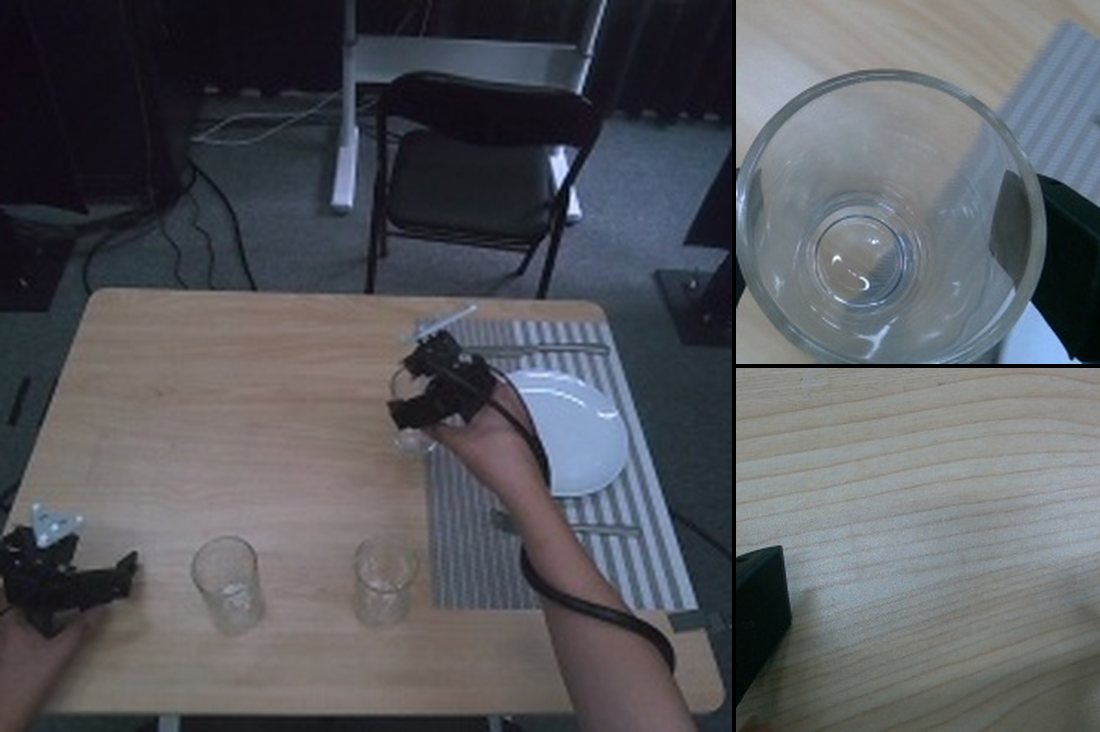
Q1. Distance of point (762,76) from the lens (mm)? Reply in plain English.
A1. Point (762,76) has a depth from the camera of 251 mm.

Q2. How much depth separates point (803,8) from the placemat at pixel (1093,95) (mm)? Reply in plain English.
A2. The range offset of the placemat at pixel (1093,95) beyond point (803,8) is 42 mm.

Q3. What is the distance between the camera and point (988,85) (mm)? Reply in plain English.
A3. Point (988,85) appears at a camera distance of 295 mm.

Q4. How much is the distance from the placemat at pixel (1093,95) to point (1051,355) (mm)? Reply in plain English.
A4. The direct distance between the placemat at pixel (1093,95) and point (1051,355) works out to 183 mm.

Q5. What's the range from the camera to point (1045,56) (mm)? Reply in plain English.
A5. The depth at point (1045,56) is 317 mm.

Q6. Check whether the distance from the camera to point (882,2) is below 170 mm. Write 1 for yes and 0 for no.
A6. 0

